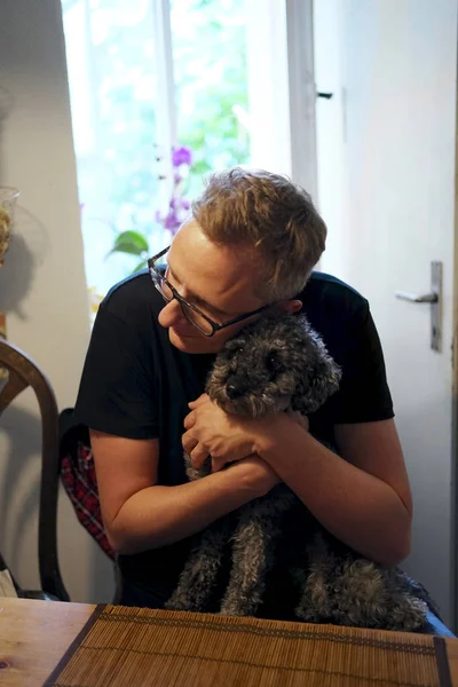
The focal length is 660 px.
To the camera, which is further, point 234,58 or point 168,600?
point 234,58

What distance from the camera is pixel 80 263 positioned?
1.70 meters

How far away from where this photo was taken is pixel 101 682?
710mm

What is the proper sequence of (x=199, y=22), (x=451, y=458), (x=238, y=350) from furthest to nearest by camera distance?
(x=199, y=22) > (x=451, y=458) > (x=238, y=350)

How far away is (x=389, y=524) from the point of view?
109 centimetres

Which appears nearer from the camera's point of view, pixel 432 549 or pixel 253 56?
pixel 432 549

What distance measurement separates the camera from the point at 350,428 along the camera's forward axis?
1.15m

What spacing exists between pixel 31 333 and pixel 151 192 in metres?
0.78

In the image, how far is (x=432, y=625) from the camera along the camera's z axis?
102cm

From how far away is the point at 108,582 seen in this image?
73.5 inches

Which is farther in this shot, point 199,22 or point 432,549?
point 199,22

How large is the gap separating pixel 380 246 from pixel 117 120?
3.19 ft

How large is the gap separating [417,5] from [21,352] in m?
1.23

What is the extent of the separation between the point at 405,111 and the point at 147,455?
113cm

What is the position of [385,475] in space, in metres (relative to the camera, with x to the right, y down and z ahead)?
(0.27, 0.23, 1.13)

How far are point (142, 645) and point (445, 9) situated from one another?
4.60ft

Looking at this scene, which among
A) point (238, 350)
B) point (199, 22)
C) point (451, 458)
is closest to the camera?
point (238, 350)

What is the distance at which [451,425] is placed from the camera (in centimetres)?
158

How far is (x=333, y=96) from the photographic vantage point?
2.12 meters

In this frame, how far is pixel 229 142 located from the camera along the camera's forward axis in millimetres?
2340

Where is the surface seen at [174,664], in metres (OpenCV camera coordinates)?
(-0.06, 0.35, 0.73)

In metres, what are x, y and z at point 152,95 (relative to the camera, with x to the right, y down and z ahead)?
(-0.25, -0.83, 2.21)

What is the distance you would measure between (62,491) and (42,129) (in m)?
0.94
